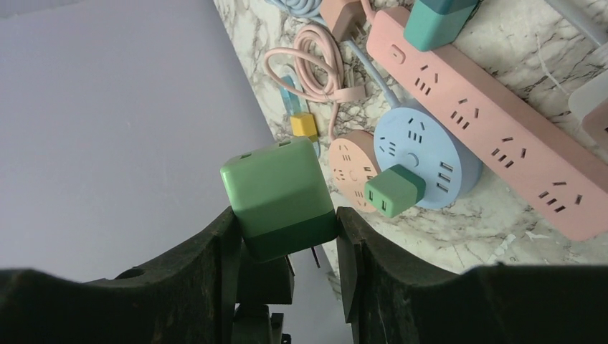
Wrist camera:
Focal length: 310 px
<question>Between the surface at 562,50 and the surface at 143,200, which is nearer the lens? Use a full sentence.</question>
<answer>Checking the surface at 143,200 against the surface at 562,50, the one with less depth is the surface at 562,50.</answer>
<question>I want to know how far the surface at 502,161 is from the camera. In centimetres, please. Use a full sentence.</question>
<answer>In camera coordinates, the surface at 502,161 has a depth of 22.7 cm.</answer>
<question>how far is the surface at 345,63 from the surface at 143,200 in real life
In centimetres, please. Use a full sentence.</question>
<answer>The distance of the surface at 143,200 from the surface at 345,63 is about 48.7 cm.</answer>
<question>How much extra depth does the surface at 234,49 have over the surface at 192,317 in centimetres? Use a full sentence.</question>
<answer>From the camera, the surface at 234,49 is more distant than the surface at 192,317 by 58.7 cm.</answer>
<question>Is the gap between the camera and the surface at 476,175 smaller than 65 cm? Return a boolean.</question>
<answer>True</answer>
<question>I want to know how far the surface at 562,50 is from the surface at 192,317. In centimetres, please. Use a full sentence.</question>
<answer>Measured point to point, the surface at 562,50 and the surface at 192,317 are 24.9 cm apart.</answer>
<question>Could you estimate how far the surface at 345,63 is from the camera in centimetres? Use a full sentence.</question>
<answer>Relative to the camera, the surface at 345,63 sits at a depth of 37.5 cm.</answer>
<question>Report the point-to-point distance between the surface at 502,161 and the surface at 476,175. In centimetres, please. Use a full sentence.</question>
<answer>The surface at 502,161 and the surface at 476,175 sit about 4.6 cm from each other.</answer>
